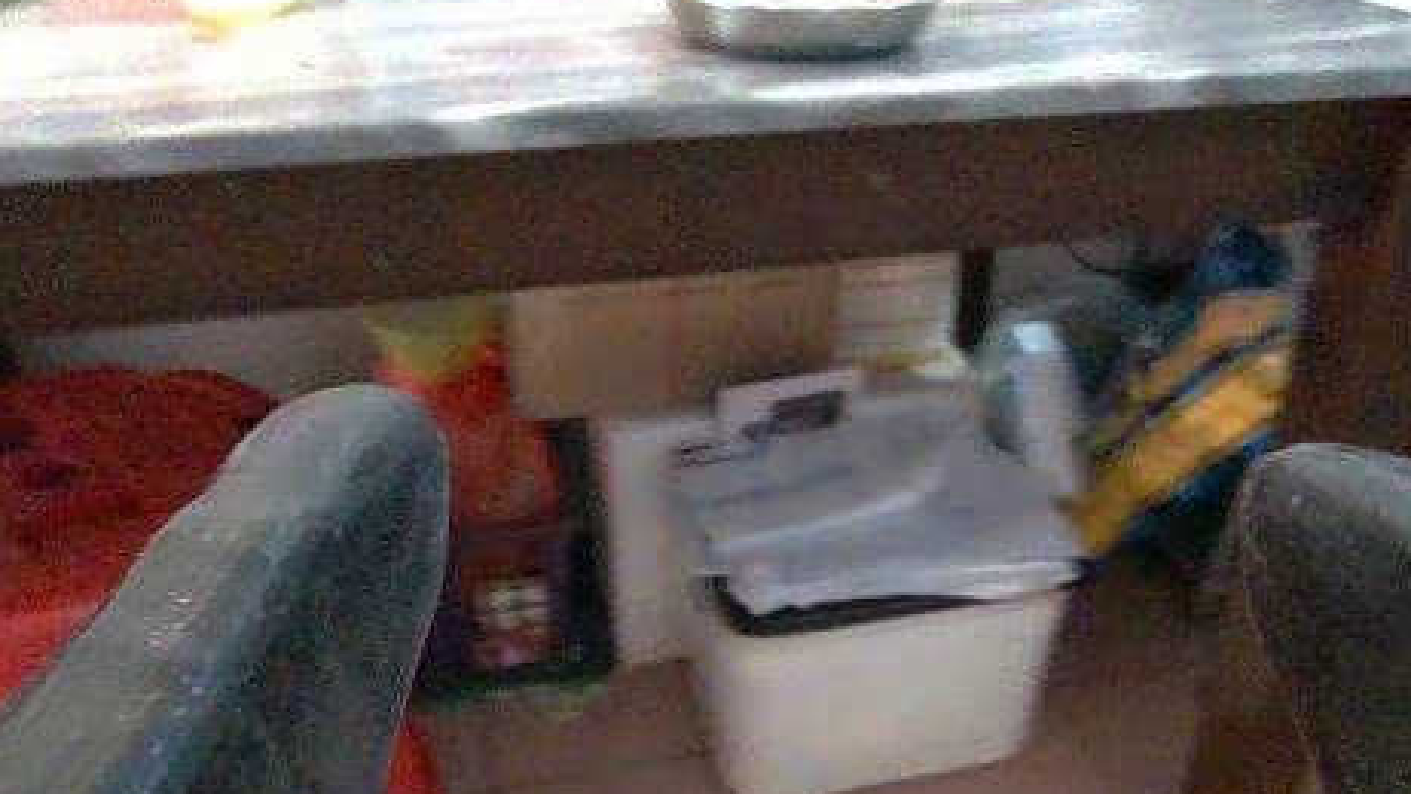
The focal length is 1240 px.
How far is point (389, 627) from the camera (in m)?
0.09
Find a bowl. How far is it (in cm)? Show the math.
Position in the image: (758, 10)
Endpoints: (670, 7), (936, 7)
Span in pixels = 936 − 670 = 266 px
True span ≈ 13.3 cm
Depth = focal length × true span ÷ span in pixels = 1240 × 13.3 ÷ 266 = 62.0 cm
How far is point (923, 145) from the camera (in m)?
0.59
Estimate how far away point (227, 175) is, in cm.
50.0
